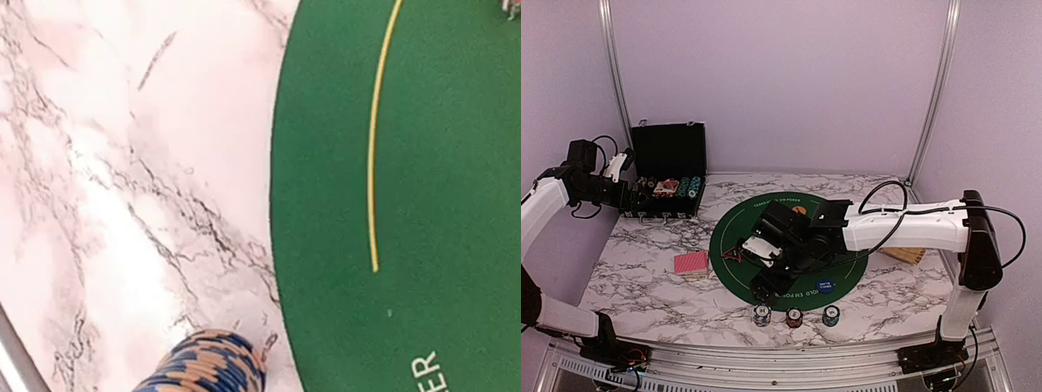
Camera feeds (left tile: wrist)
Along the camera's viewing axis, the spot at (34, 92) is eight inches out.
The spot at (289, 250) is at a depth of seven inches.
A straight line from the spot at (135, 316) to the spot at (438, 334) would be five inches long.
